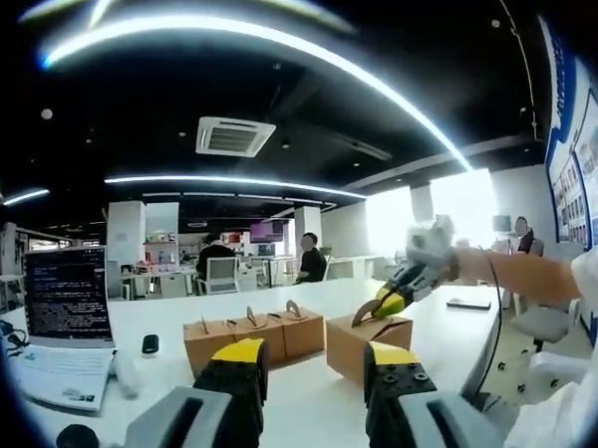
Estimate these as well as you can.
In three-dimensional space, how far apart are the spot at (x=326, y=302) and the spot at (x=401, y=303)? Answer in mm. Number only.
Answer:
639
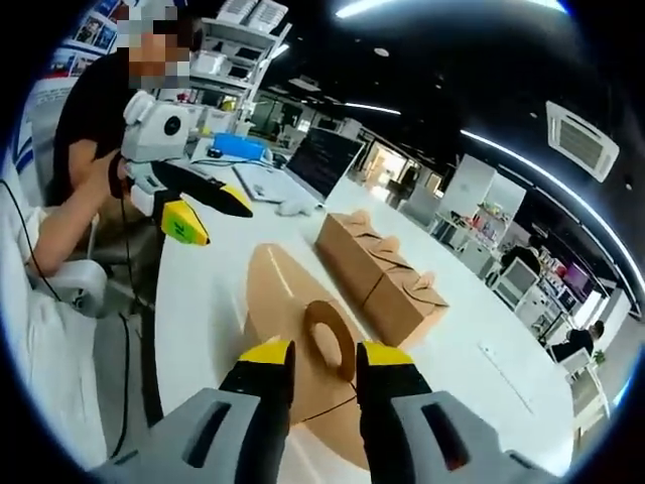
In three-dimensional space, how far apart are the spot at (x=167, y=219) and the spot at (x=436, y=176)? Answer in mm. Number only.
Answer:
5730
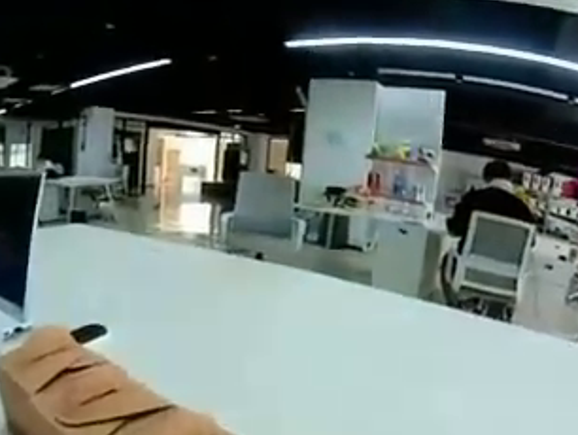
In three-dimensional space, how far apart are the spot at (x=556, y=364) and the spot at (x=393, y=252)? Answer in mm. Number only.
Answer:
2453
